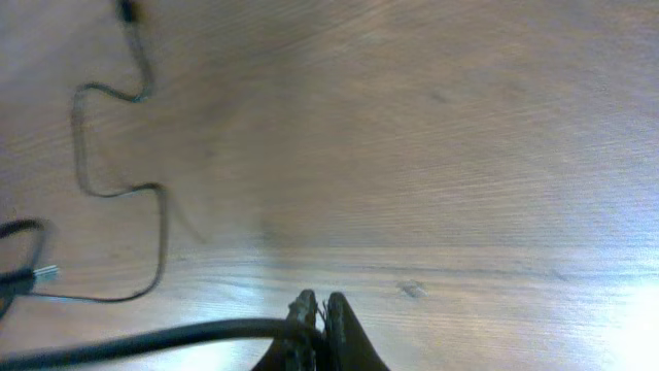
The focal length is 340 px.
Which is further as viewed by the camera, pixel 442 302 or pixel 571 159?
pixel 442 302

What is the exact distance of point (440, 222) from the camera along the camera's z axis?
20.8cm

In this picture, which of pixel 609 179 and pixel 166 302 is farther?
pixel 166 302

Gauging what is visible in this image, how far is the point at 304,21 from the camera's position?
21.8cm

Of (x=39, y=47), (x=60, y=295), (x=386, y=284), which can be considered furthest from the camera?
(x=60, y=295)

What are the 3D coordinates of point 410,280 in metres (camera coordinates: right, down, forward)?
(0.057, 0.065, 0.226)

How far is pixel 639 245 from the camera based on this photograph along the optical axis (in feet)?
0.548

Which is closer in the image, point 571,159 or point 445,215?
point 571,159

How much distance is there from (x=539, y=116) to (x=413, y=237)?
99mm

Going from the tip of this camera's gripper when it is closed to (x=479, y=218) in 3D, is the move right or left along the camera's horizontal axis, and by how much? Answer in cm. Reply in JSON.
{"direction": "right", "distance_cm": 9.1}

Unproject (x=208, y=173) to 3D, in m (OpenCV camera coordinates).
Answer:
(-0.101, -0.010, 0.285)

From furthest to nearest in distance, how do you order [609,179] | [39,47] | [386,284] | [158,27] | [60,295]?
[60,295]
[39,47]
[158,27]
[386,284]
[609,179]

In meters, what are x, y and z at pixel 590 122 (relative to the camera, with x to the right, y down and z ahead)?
(0.131, -0.031, 0.164)

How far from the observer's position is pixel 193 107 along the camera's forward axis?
277mm

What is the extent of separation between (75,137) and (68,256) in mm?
170

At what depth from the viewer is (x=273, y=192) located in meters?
0.260

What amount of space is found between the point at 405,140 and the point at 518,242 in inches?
3.46

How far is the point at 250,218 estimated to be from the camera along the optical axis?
0.276 m

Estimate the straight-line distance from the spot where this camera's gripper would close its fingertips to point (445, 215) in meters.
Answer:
0.134

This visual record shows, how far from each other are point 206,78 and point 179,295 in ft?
0.722

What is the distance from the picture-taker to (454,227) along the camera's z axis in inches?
8.08

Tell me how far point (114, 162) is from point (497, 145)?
1.144ft

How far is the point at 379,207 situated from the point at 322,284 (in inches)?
3.21

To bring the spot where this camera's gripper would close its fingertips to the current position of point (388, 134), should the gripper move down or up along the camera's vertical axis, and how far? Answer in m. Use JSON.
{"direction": "up", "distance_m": 0.066}

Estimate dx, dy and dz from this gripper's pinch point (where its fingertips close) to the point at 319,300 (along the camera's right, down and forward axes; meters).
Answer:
(-0.005, 0.057, 0.170)

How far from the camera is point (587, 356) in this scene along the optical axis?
189 mm

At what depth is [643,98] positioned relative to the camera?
0.506 feet
